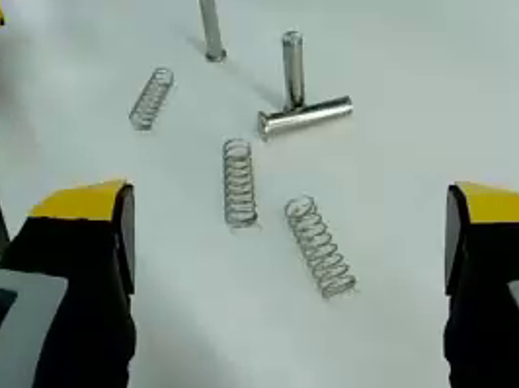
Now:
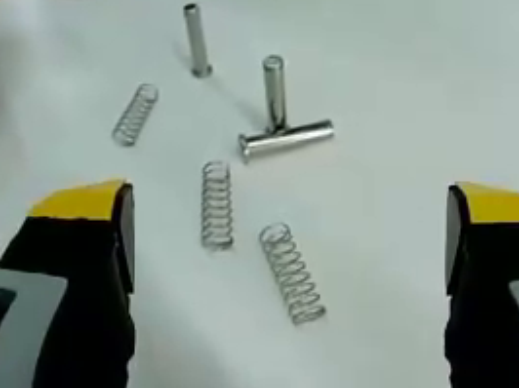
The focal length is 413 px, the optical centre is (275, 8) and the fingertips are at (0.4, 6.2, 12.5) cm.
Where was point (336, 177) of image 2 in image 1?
[355, 152]
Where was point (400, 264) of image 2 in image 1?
[410, 252]
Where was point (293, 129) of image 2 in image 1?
[312, 107]
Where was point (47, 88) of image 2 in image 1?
[57, 79]
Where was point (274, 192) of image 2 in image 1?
[295, 167]
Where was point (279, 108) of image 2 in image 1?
[298, 85]
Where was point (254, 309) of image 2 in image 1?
[277, 286]
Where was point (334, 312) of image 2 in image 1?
[362, 285]
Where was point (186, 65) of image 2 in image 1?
[200, 50]
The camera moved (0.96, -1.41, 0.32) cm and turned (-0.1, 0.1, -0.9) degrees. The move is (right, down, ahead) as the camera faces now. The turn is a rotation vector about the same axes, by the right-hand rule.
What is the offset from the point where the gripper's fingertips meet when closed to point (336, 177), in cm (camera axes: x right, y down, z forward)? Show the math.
Match in image 1: (355, 152)
Lens distortion: too large to triangulate
Depth by eye ≈ 22.1 cm
Right of the camera ≈ 3.5 cm
Down from the camera ≈ 9.7 cm
Offset = (right, down, depth) - fingertips = (3.5, 9.7, 22.1) - (0.4, 6.2, 12.5) = (3.1, 3.5, 9.6) cm
Between the fingers? no
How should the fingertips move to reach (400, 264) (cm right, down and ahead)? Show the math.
Match in image 1: (410, 252)
Lens distortion: too large to triangulate
Depth by eye ≈ 16.4 cm
Right of the camera ≈ 6.0 cm
Down from the camera ≈ 12.3 cm
Offset = (right, down, depth) - fingertips = (6.0, 12.3, 16.4) - (0.4, 6.2, 12.5) = (5.6, 6.1, 3.9) cm
Between the fingers? no
